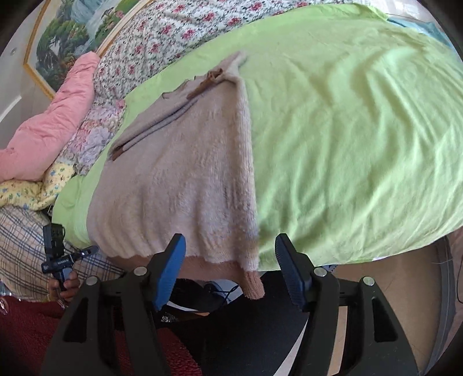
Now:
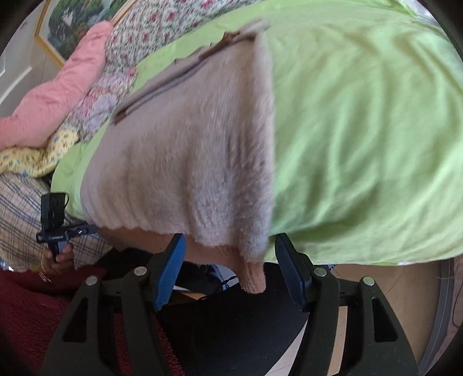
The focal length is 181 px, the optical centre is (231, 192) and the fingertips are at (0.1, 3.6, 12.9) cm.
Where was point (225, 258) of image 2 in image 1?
[228, 271]
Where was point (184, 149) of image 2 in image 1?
[193, 195]
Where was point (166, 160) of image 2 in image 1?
[179, 203]
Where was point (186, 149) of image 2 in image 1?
[195, 196]
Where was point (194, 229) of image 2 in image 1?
[204, 251]
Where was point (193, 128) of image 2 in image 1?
[198, 180]
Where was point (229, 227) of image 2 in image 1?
[231, 247]
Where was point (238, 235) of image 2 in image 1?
[237, 252]
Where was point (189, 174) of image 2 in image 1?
[199, 213]
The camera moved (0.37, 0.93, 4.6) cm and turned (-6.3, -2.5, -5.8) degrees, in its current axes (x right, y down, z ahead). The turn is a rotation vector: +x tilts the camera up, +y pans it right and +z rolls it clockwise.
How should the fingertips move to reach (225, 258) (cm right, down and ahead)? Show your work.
Same point in image 1: (228, 271)
Lens distortion: too large to triangulate
Depth by eye ≈ 12.9 cm
Right of the camera ≈ -0.4 cm
Down from the camera ≈ 4.9 cm
From the fingertips = (right, down, depth) - fingertips = (-0.4, 4.9, 12.9) - (0.1, 3.6, 12.9) = (-0.5, 1.3, 0.0) cm
Is that point where the fingertips would close? maybe
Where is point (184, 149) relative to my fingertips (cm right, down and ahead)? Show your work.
Same point in image 1: (193, 195)
Lens distortion: small
Without the rotation = (193, 195) rotated by (6.3, 2.5, 5.8) degrees = (202, 172)
Disparity in y = 172 - 149 = 23 px
Pixels from centre = 172 - 192 = -20 px
Depth = (focal length × move down - pixels from centre × move ahead) / disparity = (181 × 0.93 - (-20) × 4.6) / 23 = (168.33 - (-92)) / 23 = 260.33 / 23 = 11.3 cm
Right of the camera ≈ -3.0 cm
Down from the camera ≈ -2.9 cm
From the fingertips = (right, down, depth) - fingertips = (-3.0, -2.9, 11.3) - (0.1, 3.6, 12.9) = (-3.1, -6.5, -1.6) cm
Is that point where the fingertips would close? no
